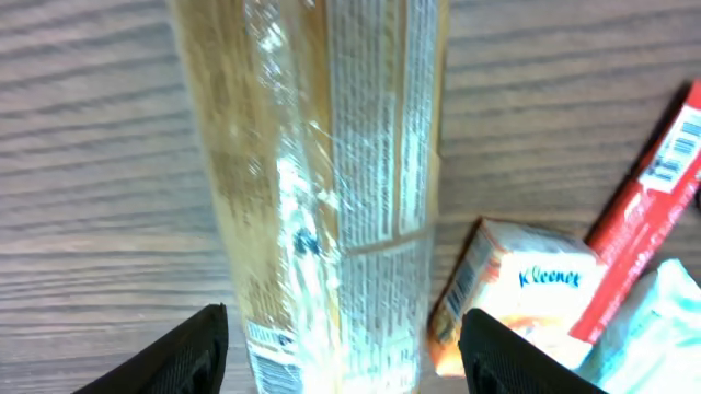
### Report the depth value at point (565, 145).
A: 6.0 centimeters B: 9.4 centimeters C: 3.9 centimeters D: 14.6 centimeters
D

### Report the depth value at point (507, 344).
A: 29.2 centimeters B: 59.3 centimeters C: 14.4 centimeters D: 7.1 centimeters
D

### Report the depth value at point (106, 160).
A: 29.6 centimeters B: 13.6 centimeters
B

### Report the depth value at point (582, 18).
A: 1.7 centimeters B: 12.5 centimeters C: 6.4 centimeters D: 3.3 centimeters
B

